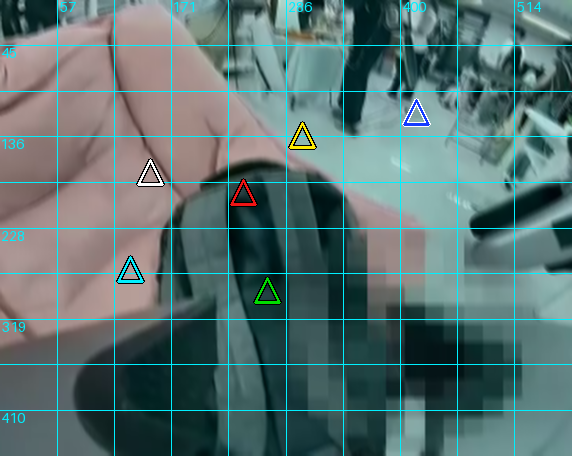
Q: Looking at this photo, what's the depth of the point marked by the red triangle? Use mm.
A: About 359 mm.
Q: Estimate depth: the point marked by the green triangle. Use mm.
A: About 356 mm.
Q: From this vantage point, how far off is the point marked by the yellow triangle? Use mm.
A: About 1852 mm.
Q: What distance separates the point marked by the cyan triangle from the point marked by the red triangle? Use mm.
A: About 226 mm.
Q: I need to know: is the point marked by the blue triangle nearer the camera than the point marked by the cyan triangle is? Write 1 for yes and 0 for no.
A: 0
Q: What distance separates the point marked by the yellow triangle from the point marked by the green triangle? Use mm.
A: About 1737 mm.
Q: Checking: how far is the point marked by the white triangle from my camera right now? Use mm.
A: About 384 mm.
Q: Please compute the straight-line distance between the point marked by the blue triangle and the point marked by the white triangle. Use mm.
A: About 3292 mm.
